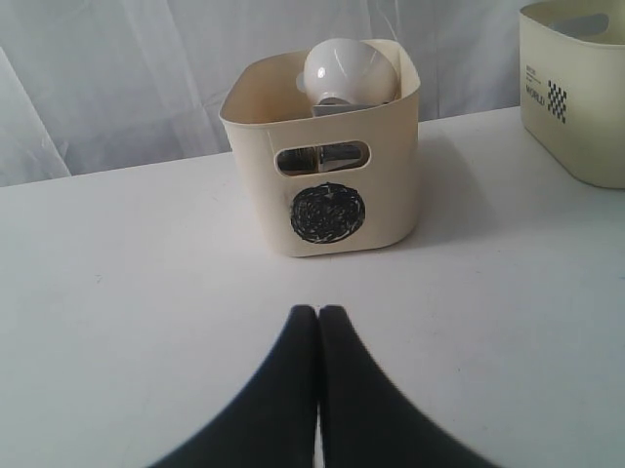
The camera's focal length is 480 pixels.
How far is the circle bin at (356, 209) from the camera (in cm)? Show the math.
Actual size ~ 15.4 cm
Edge pixels: (237, 165), (416, 137)
Apparent size = sqrt((416 - 237)**2 + (165 - 137)**2) = 181 px
Distance from the camera = focal length * actual size / apparent size = 480 * 15.4 / 181 = 40.8 cm
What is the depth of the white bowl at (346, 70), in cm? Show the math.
Actual size ~ 10.2 cm
Edge pixels: (304, 71), (395, 71)
Apparent size = 395 - 304 = 91 px
Distance from the camera = focal length * actual size / apparent size = 480 * 10.2 / 91 = 53.8 cm
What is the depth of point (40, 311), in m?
0.458
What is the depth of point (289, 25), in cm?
70.7
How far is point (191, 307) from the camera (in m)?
0.426
